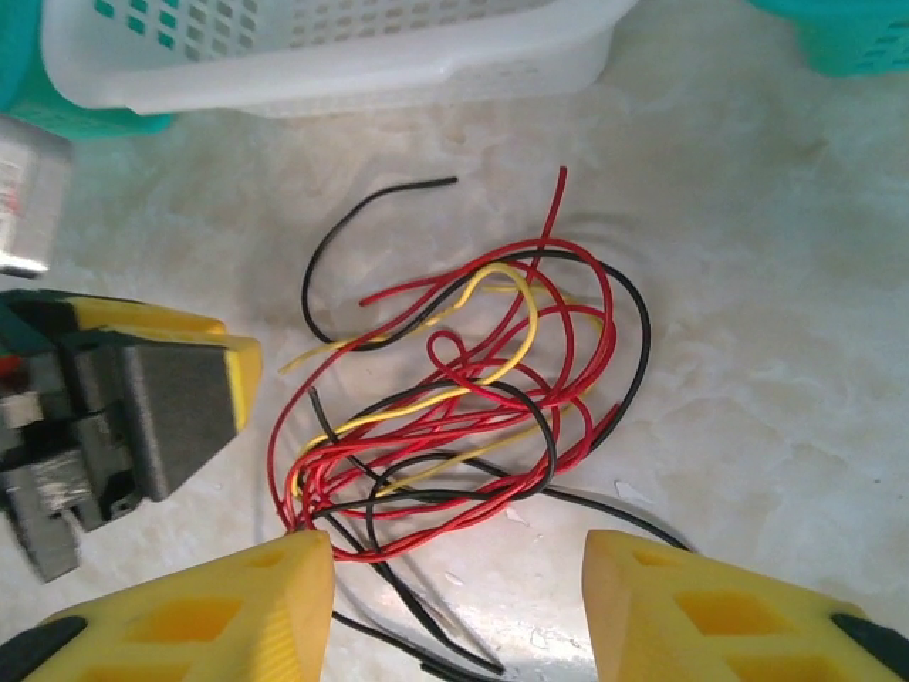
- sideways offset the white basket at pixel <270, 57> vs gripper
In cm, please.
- Left 6.3 cm.
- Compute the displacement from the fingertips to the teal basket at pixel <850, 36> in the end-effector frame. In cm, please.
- Right 12.7 cm / up 8.5 cm / forward 13.4 cm.
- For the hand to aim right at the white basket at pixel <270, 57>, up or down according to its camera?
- Up.
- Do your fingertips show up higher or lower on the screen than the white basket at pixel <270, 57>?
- Lower.
